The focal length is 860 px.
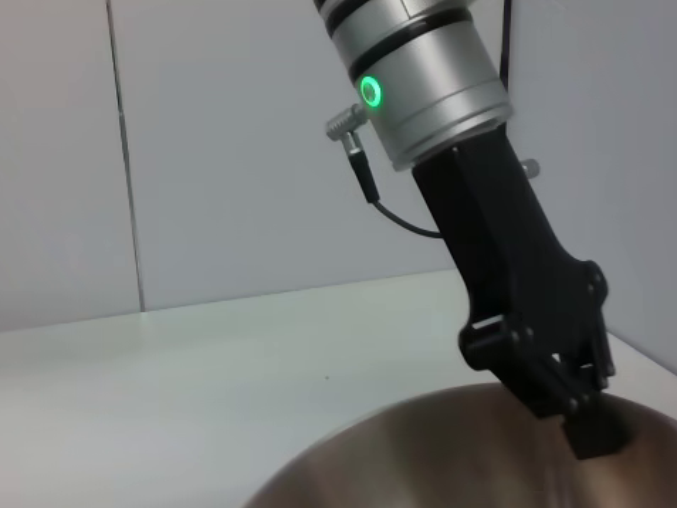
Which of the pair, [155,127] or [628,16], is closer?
[628,16]

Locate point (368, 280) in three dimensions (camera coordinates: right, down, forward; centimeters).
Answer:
(3.4, 3.0, 97.7)

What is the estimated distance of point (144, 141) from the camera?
2.779ft

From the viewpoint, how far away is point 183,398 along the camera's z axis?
2.373 feet

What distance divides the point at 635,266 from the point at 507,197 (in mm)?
470

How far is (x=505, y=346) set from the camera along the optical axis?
354 millimetres

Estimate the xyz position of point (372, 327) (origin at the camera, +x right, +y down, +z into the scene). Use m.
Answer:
(0.034, 0.073, 0.858)

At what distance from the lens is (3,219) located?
0.827m

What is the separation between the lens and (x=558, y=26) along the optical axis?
2.792ft

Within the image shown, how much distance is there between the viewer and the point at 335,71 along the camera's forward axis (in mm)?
885

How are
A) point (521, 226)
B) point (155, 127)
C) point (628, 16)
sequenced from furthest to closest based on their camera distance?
point (155, 127) → point (628, 16) → point (521, 226)

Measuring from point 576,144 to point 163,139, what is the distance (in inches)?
15.91

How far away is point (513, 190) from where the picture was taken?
0.365 meters

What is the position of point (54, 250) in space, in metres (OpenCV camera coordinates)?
(-0.284, -0.004, 0.853)

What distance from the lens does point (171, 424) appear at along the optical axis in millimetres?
683

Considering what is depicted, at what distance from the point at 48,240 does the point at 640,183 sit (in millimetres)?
559

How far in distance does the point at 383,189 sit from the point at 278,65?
0.594 feet

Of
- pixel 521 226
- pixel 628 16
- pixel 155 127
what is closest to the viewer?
pixel 521 226

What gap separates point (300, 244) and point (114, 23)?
11.71 inches

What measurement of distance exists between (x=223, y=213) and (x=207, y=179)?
0.041 meters

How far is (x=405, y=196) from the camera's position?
3.147 feet

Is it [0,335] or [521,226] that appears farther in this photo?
[0,335]

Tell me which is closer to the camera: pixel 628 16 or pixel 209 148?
pixel 628 16
